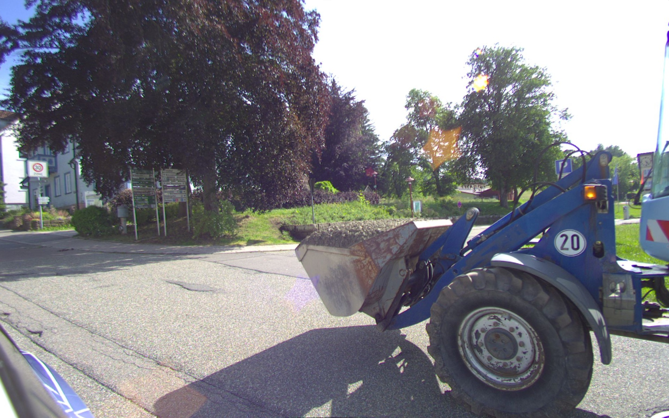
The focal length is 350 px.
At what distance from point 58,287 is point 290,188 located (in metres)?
8.52

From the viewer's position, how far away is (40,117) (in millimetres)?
13190

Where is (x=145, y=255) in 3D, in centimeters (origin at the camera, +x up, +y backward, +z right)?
(-148, -1118, -592)

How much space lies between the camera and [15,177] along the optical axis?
34.2m

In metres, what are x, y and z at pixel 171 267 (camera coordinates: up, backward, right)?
(-1.43, -8.54, -3.87)

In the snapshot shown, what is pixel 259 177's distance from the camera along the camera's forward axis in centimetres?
1473

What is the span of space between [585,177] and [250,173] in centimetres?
1265

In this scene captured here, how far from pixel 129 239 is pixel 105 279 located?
738 cm

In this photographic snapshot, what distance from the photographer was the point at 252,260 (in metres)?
9.75

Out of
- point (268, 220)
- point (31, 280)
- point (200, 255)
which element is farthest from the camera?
point (268, 220)

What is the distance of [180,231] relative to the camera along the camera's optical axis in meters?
14.8

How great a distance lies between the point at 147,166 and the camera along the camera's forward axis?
1661 cm

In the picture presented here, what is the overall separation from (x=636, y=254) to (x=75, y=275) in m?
9.43

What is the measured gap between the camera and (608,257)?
2415 mm

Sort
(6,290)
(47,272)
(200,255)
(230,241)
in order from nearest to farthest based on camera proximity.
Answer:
1. (6,290)
2. (47,272)
3. (200,255)
4. (230,241)

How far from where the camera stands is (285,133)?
1106cm

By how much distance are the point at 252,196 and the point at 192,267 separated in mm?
6476

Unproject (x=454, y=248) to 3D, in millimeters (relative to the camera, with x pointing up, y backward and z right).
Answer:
(-390, -3413, 1232)

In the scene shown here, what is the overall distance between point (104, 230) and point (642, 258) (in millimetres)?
16390

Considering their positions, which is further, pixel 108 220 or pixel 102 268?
pixel 108 220

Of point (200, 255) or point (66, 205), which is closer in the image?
point (200, 255)

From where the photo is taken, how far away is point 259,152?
1309 centimetres

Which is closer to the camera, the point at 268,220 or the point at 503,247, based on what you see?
the point at 503,247
